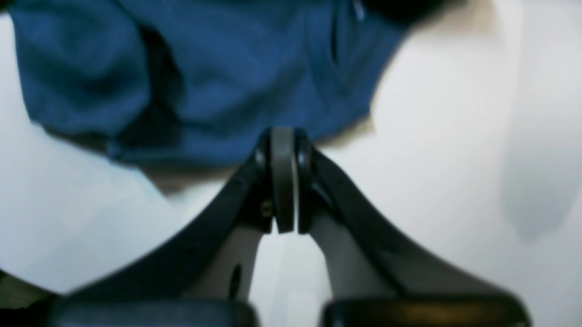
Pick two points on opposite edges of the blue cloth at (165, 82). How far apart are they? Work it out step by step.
True span: about 24.1 cm
Endpoints: (21, 82), (376, 82)
Span in the image = 376 - 21 = 355 px
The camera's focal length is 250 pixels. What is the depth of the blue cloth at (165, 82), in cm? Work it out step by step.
Distance = focal length * true span / span in the image = 250 * 24.1 / 355 = 17.0 cm
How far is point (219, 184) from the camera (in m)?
0.178
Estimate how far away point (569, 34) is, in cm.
19.0
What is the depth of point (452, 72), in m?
0.186
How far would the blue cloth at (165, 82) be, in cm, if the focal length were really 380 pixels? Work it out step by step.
Distance = focal length * true span / span in the image = 380 * 24.1 / 355 = 25.8 cm
